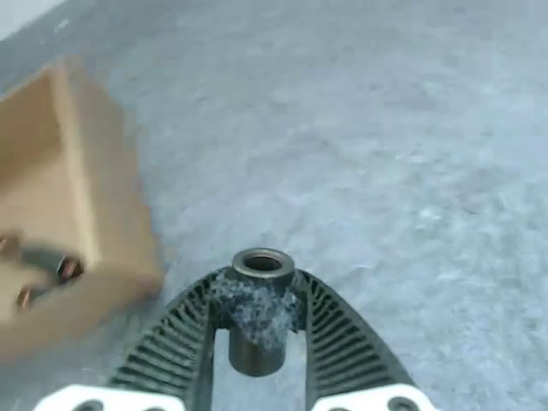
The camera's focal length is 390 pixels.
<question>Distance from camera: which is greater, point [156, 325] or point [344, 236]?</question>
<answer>It would be point [344, 236].</answer>
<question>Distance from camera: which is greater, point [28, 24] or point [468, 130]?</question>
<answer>It would be point [28, 24].</answer>
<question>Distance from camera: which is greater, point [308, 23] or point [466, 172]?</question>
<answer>It would be point [308, 23].</answer>
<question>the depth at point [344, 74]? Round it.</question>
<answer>The depth is 9 in.</answer>
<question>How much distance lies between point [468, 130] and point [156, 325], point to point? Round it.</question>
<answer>The distance is about 7 in.</answer>
